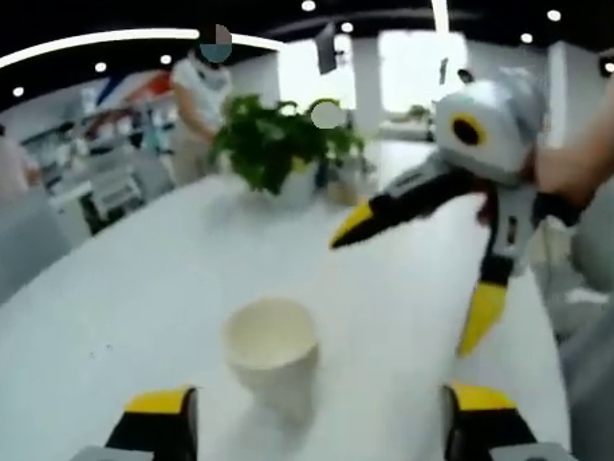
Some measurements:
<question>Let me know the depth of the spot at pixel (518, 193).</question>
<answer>approximately 6.5 inches</answer>
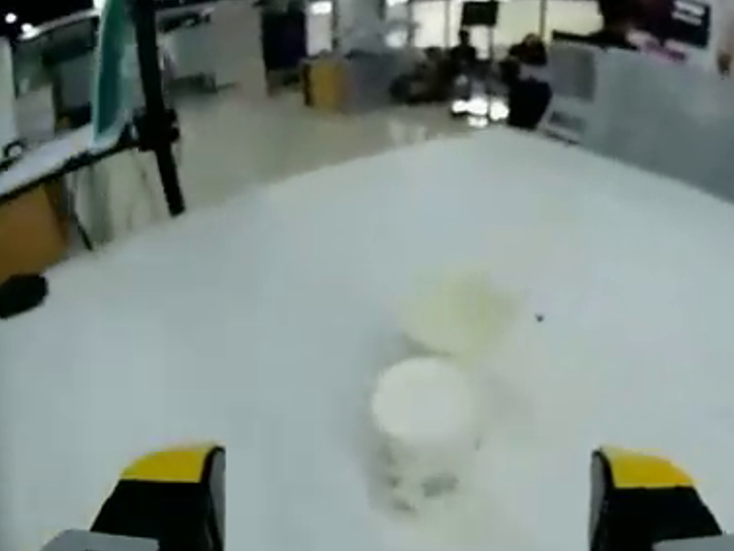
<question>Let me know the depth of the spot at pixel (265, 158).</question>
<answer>approximately 142.9 inches</answer>
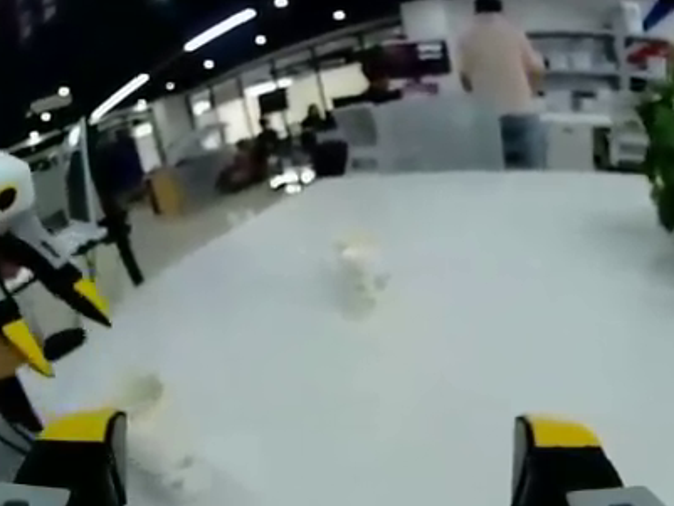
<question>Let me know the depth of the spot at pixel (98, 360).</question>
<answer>approximately 18.1 inches</answer>
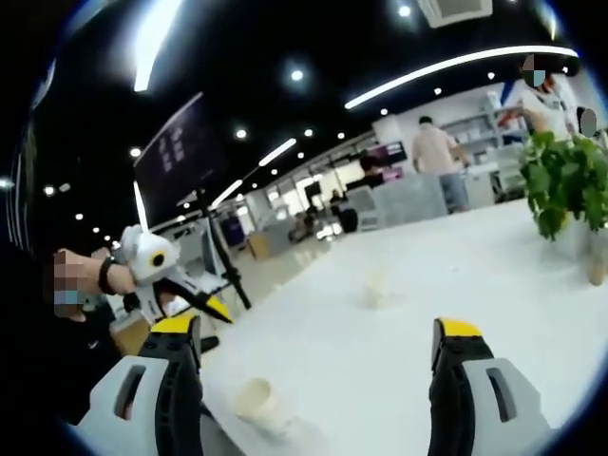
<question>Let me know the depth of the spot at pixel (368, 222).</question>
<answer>approximately 98.0 inches</answer>
